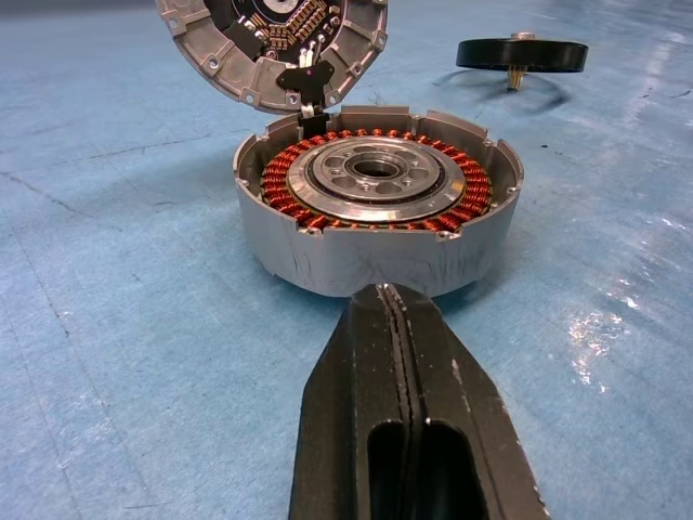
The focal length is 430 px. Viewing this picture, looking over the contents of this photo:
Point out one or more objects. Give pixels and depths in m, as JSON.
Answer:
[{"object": "motor housing", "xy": [374, 207], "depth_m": 0.130}]

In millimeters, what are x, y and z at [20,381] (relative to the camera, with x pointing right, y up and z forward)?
(-86, -32, 111)

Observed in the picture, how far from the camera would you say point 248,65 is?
163mm

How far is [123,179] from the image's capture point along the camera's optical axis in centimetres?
19.0

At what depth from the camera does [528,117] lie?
26.0cm

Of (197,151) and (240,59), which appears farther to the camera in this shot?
(197,151)

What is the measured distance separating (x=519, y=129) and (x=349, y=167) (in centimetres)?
14.7

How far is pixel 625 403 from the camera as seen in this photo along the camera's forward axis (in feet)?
0.37

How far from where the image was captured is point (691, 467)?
0.328 feet

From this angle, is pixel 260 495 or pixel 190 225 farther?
pixel 190 225

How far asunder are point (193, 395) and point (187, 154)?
13.8cm

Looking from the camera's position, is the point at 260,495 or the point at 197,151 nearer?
the point at 260,495

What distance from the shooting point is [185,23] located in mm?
149

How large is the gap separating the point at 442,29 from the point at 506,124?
0.23 m

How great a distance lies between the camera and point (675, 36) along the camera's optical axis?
441mm

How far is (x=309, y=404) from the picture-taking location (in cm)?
6.6

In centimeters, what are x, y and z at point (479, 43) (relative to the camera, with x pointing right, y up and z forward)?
(8.6, 14.1, 27.4)

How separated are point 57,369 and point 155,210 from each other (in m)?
0.08
